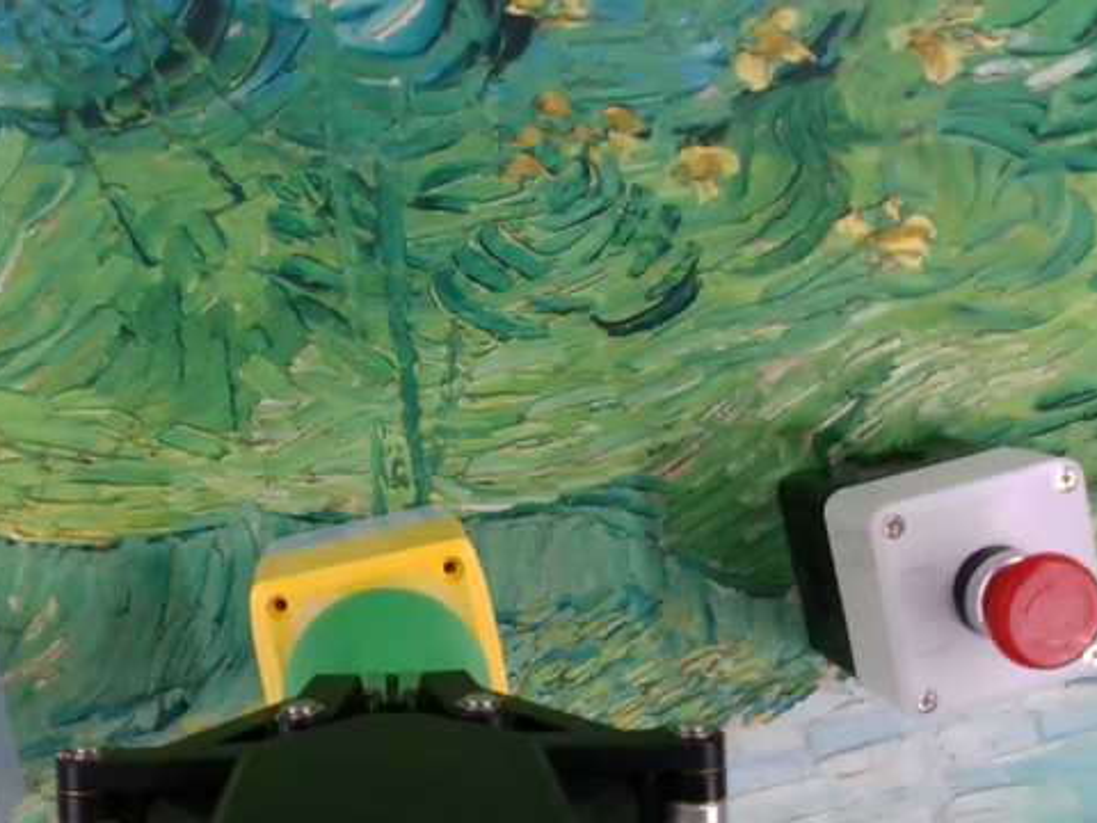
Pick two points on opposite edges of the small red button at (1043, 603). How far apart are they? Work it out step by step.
Physical span ≈ 3.4 cm
Edge pixels: (1024, 558), (1069, 664)
Span in pixels = √((1069 - 1024)² + (664 - 558)²) = 115 px
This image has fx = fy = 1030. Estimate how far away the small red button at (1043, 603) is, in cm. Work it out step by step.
Distance from the camera = focal length × physical span / span in pixels = 1030 × 3.4 / 115 = 30.5 cm
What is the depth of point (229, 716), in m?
0.38
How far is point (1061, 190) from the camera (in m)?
0.39
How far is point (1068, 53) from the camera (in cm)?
38.0
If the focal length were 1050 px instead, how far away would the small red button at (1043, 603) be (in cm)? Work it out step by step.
Distance from the camera = focal length × physical span / span in pixels = 1050 × 3.4 / 115 = 31.0 cm
